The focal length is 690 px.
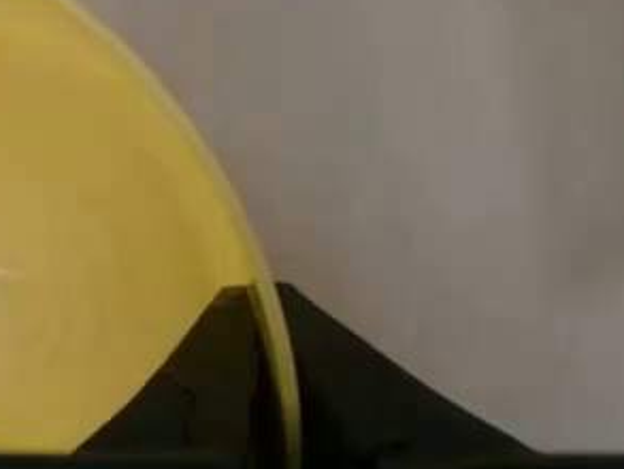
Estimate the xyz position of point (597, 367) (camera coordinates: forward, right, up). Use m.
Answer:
(0.144, 0.052, -0.025)

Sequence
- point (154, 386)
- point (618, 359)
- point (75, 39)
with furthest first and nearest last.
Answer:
1. point (618, 359)
2. point (75, 39)
3. point (154, 386)

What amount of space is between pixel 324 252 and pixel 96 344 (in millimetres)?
50

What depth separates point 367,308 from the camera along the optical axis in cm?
14.4

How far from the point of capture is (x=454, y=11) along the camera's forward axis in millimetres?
150

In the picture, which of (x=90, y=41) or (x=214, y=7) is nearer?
(x=90, y=41)

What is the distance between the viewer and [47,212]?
13.0cm

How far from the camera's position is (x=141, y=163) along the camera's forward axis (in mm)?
128

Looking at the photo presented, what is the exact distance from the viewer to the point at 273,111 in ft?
0.486

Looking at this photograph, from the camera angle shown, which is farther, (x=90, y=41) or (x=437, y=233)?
(x=437, y=233)

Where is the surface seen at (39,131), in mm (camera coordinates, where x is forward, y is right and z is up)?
(126, -53, 20)

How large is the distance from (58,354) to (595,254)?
10.8 centimetres

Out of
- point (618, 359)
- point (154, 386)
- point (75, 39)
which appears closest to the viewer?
point (154, 386)

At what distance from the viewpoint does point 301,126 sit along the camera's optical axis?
148 mm

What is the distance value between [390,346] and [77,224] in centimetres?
6.7

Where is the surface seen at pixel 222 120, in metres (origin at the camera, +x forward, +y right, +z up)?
(0.148, -0.020, 0.025)

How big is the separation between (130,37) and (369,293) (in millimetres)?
77

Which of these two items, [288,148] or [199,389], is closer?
[199,389]

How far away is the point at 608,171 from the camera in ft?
0.482

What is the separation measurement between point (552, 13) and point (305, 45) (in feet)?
0.165

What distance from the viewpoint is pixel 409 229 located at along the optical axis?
0.479ft

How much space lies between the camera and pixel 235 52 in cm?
14.9

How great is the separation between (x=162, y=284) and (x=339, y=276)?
0.120 ft
